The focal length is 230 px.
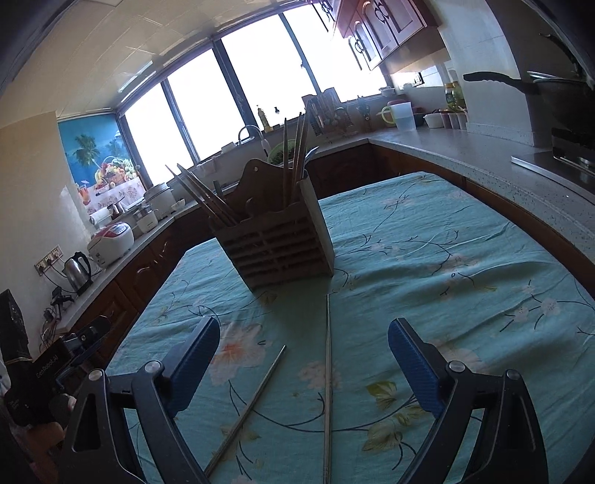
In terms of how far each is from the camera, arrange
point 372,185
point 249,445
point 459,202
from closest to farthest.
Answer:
point 249,445 → point 459,202 → point 372,185

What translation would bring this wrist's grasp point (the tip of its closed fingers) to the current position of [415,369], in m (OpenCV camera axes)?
(0.044, 0.009, -0.054)

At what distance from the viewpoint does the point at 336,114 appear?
4.571ft

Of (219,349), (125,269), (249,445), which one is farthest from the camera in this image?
(125,269)

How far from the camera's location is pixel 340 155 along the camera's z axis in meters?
1.23

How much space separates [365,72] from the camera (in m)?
1.31

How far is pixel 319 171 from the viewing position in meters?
1.29

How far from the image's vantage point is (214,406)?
0.640 ft

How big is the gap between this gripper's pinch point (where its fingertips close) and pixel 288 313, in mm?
166

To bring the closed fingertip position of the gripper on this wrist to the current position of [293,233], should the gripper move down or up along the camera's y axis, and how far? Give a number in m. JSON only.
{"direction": "up", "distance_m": 0.065}

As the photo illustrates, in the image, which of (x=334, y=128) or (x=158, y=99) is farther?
(x=158, y=99)

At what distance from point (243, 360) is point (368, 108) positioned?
5.554 feet

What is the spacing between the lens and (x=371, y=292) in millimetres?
263

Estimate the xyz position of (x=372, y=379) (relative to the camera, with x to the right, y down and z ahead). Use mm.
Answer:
(62, 108, 172)

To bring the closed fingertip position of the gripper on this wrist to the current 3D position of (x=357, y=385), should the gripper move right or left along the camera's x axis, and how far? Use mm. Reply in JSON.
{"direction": "right", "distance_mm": 47}

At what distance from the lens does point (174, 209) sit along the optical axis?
5.307 ft

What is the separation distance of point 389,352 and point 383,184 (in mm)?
460

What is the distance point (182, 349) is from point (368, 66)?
1799mm

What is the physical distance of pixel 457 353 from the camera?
0.15 meters

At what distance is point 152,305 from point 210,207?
13.19 inches

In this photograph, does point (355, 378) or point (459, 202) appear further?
point (459, 202)

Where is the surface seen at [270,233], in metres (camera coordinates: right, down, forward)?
(-0.042, -0.028, 0.302)

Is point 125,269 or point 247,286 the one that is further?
point 125,269

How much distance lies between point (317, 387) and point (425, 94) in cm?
171.4

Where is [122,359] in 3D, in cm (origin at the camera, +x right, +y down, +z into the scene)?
(-35.5, 20.6, 31.3)

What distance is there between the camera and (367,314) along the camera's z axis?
0.783ft

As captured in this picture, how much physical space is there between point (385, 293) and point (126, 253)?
145.3cm
